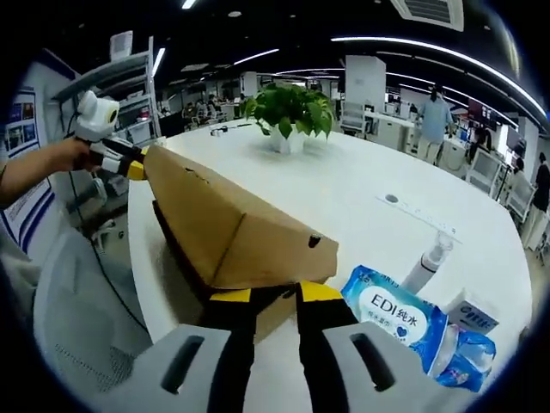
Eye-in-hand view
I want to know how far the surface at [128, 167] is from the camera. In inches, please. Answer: 8.2
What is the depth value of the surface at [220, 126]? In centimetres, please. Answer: 142.5
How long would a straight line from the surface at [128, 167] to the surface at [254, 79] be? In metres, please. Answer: 6.972
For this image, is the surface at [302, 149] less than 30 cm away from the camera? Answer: No
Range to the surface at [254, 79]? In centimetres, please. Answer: 551.4
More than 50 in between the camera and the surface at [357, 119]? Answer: Yes
